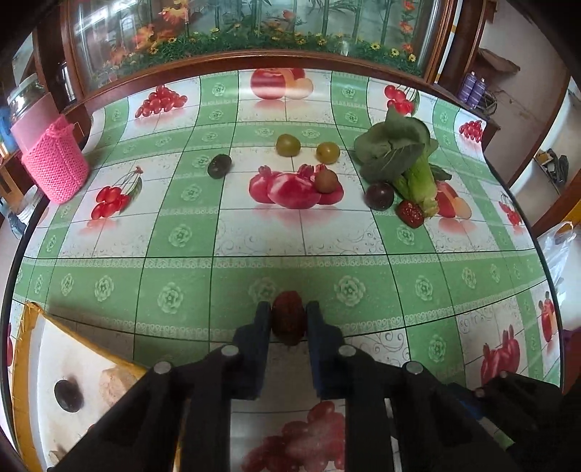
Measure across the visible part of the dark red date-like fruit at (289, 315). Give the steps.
Physical size ~ 3.2 cm
Edges: (289, 290), (289, 346)
Size in pixels = 346 - 290 = 56 px
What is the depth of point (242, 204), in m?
0.18
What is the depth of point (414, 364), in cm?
6.5
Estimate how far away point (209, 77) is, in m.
0.24
